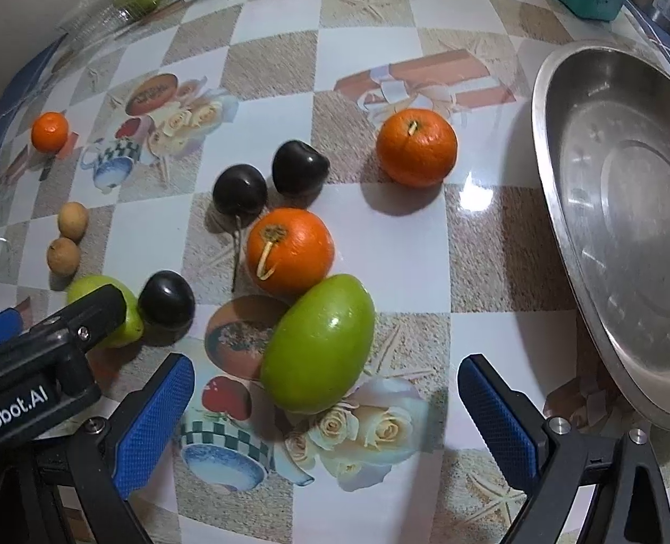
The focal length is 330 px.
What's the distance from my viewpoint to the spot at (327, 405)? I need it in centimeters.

11.4 centimeters

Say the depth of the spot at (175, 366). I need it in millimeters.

95 millimeters

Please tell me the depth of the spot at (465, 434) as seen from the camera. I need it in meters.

0.122 meters

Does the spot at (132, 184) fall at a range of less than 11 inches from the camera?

Yes

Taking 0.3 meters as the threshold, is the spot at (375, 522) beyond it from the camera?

No

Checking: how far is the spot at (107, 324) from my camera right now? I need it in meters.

0.106 meters

